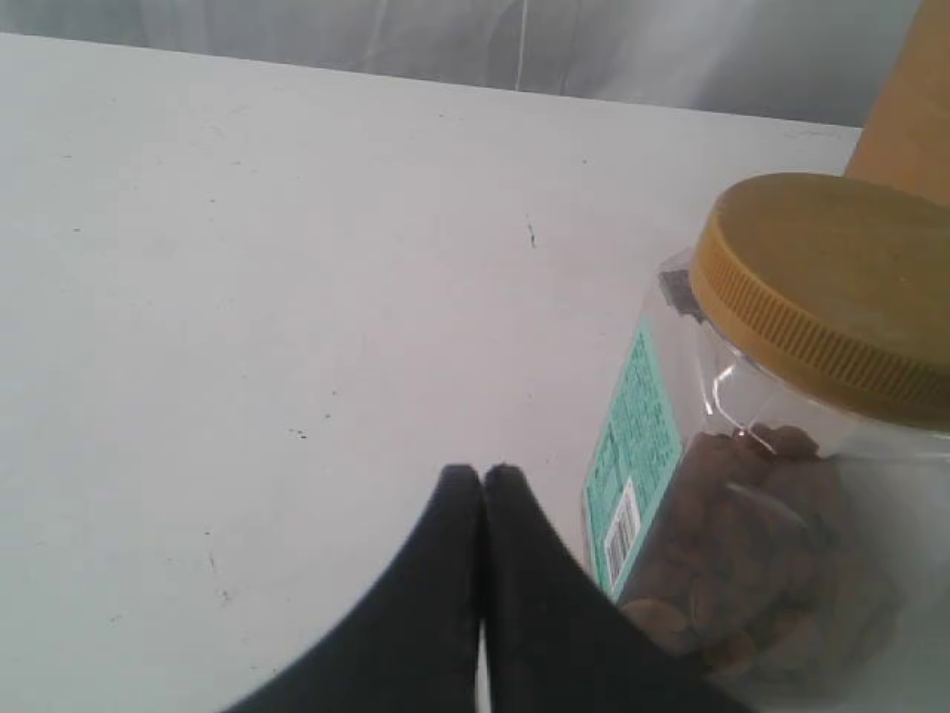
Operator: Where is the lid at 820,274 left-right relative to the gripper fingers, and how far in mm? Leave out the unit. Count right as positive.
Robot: 84
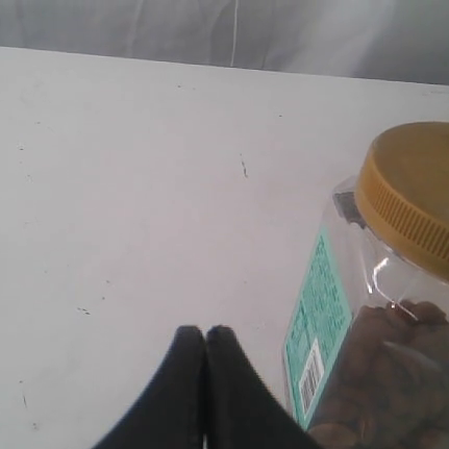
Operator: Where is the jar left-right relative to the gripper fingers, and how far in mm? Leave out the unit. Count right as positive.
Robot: 75
